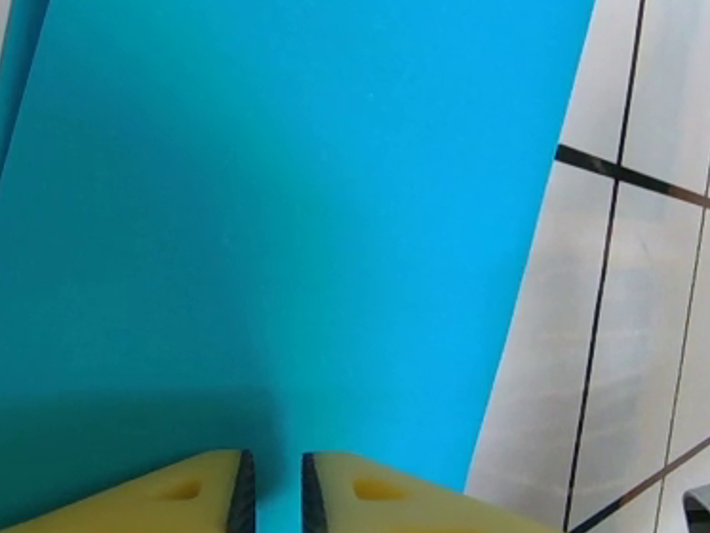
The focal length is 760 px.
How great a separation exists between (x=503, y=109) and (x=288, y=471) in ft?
0.232

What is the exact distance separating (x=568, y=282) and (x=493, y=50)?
78mm

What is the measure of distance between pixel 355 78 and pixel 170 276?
0.128 feet

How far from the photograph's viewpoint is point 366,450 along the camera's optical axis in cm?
11.9

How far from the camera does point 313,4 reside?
0.095 meters

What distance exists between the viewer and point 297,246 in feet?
0.330

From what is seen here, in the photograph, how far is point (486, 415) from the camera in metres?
0.164

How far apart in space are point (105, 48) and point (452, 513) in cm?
5.8

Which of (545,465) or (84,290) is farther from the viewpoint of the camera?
(545,465)

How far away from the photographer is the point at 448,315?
0.427ft

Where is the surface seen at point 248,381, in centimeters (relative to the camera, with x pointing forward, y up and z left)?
(9.7, -1.5, 1.4)

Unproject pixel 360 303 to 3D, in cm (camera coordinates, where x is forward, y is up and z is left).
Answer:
(11.2, -0.5, -0.1)

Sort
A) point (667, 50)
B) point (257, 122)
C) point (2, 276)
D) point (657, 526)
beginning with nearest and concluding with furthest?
1. point (2, 276)
2. point (257, 122)
3. point (667, 50)
4. point (657, 526)

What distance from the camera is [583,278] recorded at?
19.7 cm

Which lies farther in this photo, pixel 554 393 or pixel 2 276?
pixel 554 393

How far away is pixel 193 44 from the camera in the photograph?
0.268 feet

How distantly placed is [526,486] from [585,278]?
5.3cm

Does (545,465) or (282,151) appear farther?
(545,465)

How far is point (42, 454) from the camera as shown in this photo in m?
0.076

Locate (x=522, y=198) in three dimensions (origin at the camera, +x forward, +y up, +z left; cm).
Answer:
(14.3, 1.3, -3.1)

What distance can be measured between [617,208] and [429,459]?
0.357 ft

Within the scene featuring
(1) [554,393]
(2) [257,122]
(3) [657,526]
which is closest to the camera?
(2) [257,122]

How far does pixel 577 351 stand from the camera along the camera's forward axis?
20.2cm
